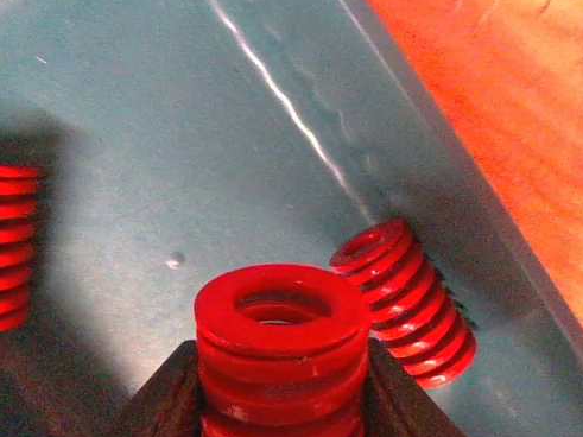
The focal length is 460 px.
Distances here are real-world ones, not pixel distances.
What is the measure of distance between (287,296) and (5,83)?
0.131 m

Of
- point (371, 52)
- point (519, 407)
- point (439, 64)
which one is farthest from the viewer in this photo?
point (439, 64)

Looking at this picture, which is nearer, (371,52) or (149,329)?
(371,52)

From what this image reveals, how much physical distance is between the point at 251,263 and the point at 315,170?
0.135 feet

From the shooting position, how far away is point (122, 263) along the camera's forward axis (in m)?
0.164

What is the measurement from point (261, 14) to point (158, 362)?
0.128 meters

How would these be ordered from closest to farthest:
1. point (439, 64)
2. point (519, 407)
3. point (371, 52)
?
point (371, 52)
point (519, 407)
point (439, 64)

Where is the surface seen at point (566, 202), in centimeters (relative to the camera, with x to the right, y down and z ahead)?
(11.1, -0.7, 18.7)

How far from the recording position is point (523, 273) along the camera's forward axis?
0.384 ft

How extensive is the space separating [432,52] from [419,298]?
9.3 centimetres

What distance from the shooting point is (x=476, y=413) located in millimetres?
166

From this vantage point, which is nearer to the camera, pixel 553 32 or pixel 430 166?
pixel 430 166

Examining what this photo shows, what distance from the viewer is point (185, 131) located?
16.3 centimetres

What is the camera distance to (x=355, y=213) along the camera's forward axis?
171mm

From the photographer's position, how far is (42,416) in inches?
6.34

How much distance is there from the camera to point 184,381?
74 mm

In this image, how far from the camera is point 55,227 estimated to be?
16.0cm

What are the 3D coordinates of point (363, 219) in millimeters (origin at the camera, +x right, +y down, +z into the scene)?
(27, 0, 172)

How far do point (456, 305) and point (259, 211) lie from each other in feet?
0.250

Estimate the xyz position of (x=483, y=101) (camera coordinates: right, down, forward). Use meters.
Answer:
(0.075, -0.046, 0.179)

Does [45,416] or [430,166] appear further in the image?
[45,416]

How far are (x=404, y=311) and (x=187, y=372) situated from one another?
0.092m

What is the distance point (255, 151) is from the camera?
166 millimetres
